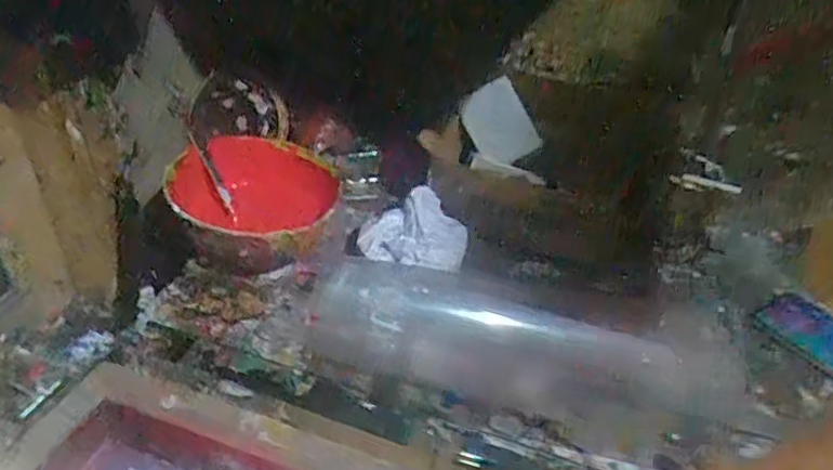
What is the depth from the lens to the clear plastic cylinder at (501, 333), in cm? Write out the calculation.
Edges: (317, 296), (730, 412)
Physical span across the line of sight ≈ 36.4 cm
Span in the image = sqrt((730 - 317)^2 + (412 - 296)^2) = 429 px
Focal length ≈ 610 px
Distance = focal length * physical span / span in the image = 610 * 36.4 / 429 = 51.8 cm
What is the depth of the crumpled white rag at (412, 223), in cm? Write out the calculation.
Edges: (357, 232), (468, 232)
Physical span across the line of sight ≈ 11.5 cm
Span in the image = 468 - 357 = 111 px
Distance = focal length * physical span / span in the image = 610 * 11.5 / 111 = 63.2 cm
